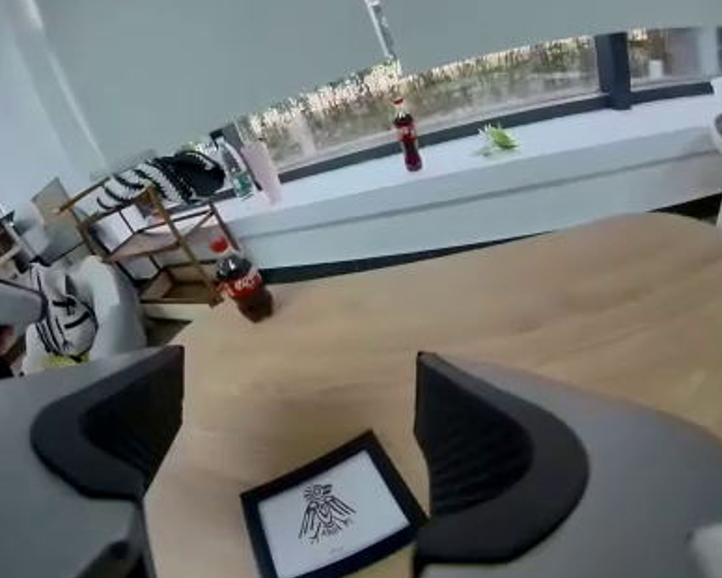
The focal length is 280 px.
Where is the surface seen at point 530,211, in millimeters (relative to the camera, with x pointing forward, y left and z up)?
(898, -584, 233)

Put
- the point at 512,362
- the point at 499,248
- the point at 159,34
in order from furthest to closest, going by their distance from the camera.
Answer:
the point at 159,34, the point at 499,248, the point at 512,362

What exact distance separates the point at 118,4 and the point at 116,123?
0.66 metres

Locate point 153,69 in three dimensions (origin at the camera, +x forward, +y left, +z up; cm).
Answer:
(77.8, 90.2, 95.6)

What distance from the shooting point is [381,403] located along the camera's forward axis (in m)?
0.33

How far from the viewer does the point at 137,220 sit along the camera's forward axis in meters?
1.36

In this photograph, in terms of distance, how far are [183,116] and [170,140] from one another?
0.572ft

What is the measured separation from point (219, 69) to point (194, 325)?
1.01m

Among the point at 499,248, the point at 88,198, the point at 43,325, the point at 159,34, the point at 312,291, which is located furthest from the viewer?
the point at 88,198

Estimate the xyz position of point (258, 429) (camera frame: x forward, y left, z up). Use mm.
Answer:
(330, 118, -180)

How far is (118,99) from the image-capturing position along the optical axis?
0.88m

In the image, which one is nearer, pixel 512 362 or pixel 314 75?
pixel 512 362

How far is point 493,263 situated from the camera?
1.400 feet

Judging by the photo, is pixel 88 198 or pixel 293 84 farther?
pixel 88 198

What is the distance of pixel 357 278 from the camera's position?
19.38 inches

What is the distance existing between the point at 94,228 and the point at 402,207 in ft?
6.00

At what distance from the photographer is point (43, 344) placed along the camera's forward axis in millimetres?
869

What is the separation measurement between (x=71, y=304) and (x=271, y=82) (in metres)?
1.32

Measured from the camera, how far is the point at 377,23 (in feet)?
2.20

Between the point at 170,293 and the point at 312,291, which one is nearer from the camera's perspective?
the point at 312,291

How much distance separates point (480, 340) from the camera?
0.35 meters

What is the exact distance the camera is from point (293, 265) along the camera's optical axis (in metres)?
1.23

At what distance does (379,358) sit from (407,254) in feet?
2.54
